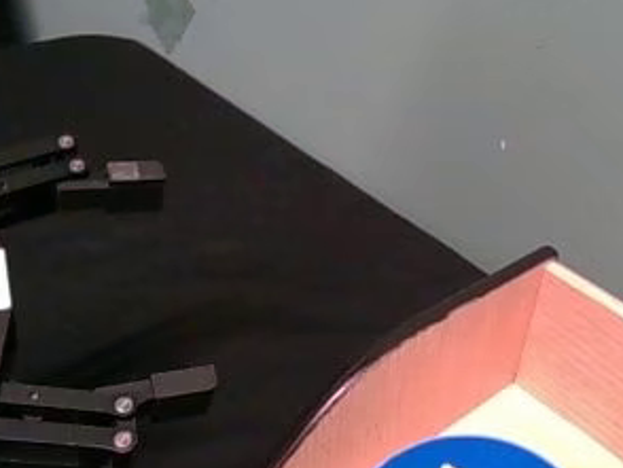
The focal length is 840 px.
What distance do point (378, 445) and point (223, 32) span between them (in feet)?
1.475

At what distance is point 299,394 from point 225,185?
194mm

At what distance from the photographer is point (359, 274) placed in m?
0.482

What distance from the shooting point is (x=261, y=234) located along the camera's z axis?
0.511m

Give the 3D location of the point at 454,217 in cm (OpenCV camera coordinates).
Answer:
(8.8, -1.0, 50.4)

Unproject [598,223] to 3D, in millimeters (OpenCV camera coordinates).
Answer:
(149, -6, 418)

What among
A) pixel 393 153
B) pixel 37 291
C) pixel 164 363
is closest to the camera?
pixel 164 363

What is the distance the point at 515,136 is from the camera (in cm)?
44.5

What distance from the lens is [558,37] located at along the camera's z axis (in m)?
0.402

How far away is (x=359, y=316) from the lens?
17.76 inches

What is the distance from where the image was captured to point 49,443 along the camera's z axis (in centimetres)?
22.6

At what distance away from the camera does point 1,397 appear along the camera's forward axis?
0.229 m

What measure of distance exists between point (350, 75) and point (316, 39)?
0.036 metres

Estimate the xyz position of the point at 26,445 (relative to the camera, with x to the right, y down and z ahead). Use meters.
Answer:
(-0.074, 0.056, 0.227)

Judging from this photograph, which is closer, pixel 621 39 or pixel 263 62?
pixel 621 39

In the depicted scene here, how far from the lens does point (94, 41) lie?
730 millimetres

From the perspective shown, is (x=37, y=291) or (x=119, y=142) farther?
(x=119, y=142)

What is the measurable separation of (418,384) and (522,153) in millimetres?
234

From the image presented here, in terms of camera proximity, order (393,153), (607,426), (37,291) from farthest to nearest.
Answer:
1. (393,153)
2. (37,291)
3. (607,426)

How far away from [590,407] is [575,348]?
0.072 feet

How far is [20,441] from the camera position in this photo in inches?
8.85

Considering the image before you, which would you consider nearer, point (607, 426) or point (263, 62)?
point (607, 426)

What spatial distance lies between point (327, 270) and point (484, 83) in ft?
0.449
